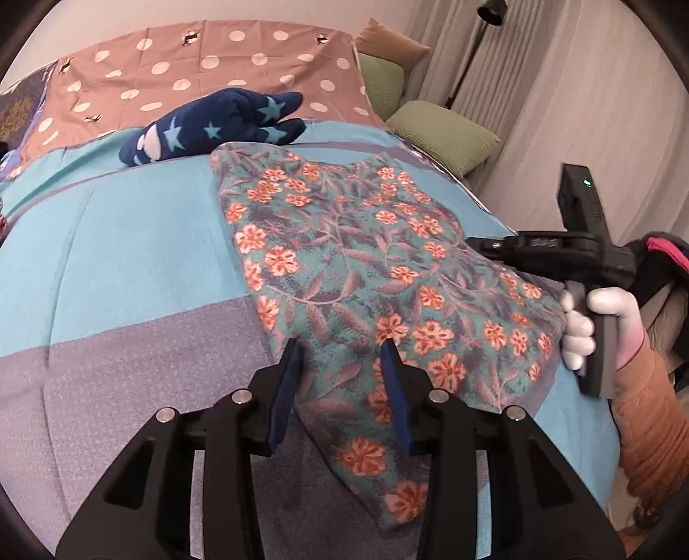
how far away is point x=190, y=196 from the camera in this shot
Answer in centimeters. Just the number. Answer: 20
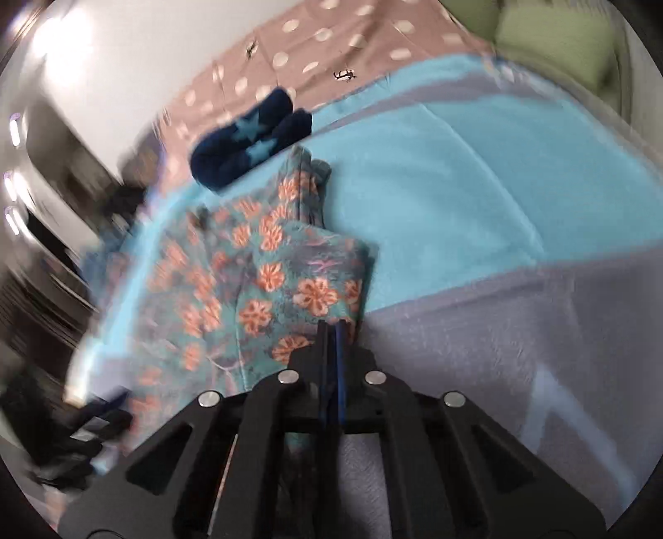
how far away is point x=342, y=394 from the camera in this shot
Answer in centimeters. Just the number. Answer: 7
